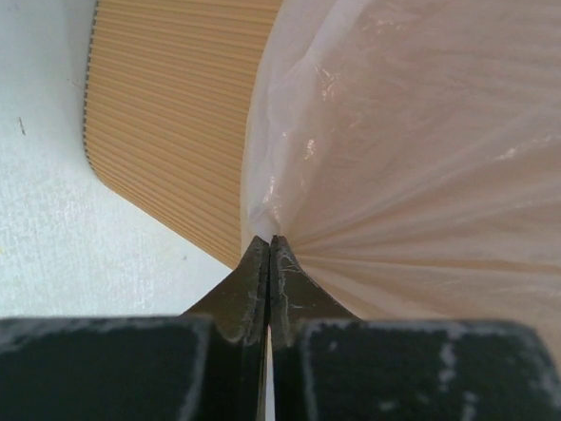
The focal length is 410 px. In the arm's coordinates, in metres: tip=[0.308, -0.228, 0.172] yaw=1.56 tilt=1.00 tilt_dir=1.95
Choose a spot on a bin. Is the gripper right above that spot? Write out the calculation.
Bin: pixel (164, 107)
Where the gripper would land: (31, 139)
Offset right in the image ≈ 0.034 m
Offset up in the image ≈ 0.023 m
Image right, in the arm's axes = (cos(yaw), sin(yaw)) = (cos(1.56), sin(1.56)) = (0.011, 1.000)
Image up, in the arm's axes = (-sin(yaw), cos(yaw)) = (-1.000, 0.011)
Move = offset right × image right + offset up × image up = 0.034 × (0.011, 1.000) + 0.023 × (-1.000, 0.011) = (-0.023, 0.034) m
Target = tip + move = (0.308, -0.228) + (-0.023, 0.034) = (0.285, -0.194) m
Length of the move = √((-0.023)² + 0.034²) = 0.041 m
Lined up (within 0.02 m)? 0.041 ≥ 0.02, so no
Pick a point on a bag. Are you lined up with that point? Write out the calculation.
Bag: pixel (477, 145)
Where the gripper would land: (31, 139)
Offset right in the image ≈ 0.079 m
Offset up in the image ≈ 0.022 m
Image right, in the arm's axes = (cos(yaw), sin(yaw)) = (cos(1.56), sin(1.56)) = (0.011, 1.000)
Image up, in the arm's axes = (-sin(yaw), cos(yaw)) = (-1.000, 0.011)
Move = offset right × image right + offset up × image up = 0.079 × (0.011, 1.000) + 0.022 × (-1.000, 0.011) = (-0.021, 0.079) m
Target = tip + move = (0.308, -0.228) + (-0.021, 0.079) = (0.287, -0.149) m
Length of the move = √((-0.021)² + 0.079²) = 0.082 m
Lined up (within 0.02 m)? 0.082 ≥ 0.02, so no
